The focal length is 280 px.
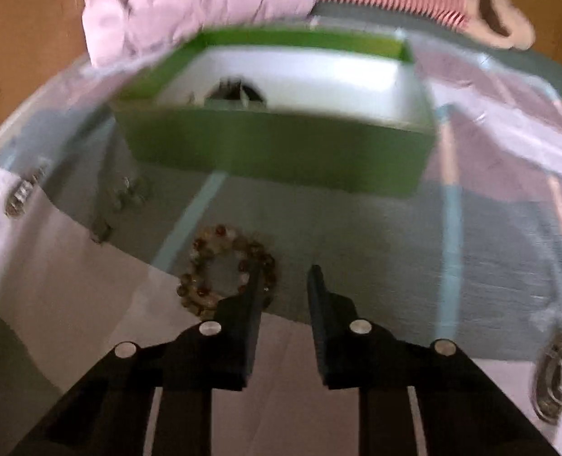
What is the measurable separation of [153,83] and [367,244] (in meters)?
0.260

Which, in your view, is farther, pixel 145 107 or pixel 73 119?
pixel 73 119

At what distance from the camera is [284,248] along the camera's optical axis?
19.7cm

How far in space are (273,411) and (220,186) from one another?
177 mm

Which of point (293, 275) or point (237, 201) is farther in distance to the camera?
point (237, 201)

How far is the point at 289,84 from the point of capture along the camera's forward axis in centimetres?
32.2

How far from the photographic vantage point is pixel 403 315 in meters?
0.165

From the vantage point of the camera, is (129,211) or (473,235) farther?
(129,211)

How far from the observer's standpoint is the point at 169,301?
176 millimetres

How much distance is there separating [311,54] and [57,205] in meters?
0.355

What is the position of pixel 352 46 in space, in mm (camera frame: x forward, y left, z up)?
(288, -90, 226)

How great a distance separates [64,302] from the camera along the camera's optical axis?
17.0 centimetres

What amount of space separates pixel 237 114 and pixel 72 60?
59.4 cm

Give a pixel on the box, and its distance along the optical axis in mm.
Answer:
(280, 140), 198 mm

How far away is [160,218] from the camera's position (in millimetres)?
214

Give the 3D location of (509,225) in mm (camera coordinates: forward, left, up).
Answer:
(193, -209, -3)

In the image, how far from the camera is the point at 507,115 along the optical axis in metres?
0.298

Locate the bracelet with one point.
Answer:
(226, 271)

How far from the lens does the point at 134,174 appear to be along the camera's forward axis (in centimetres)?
24.4
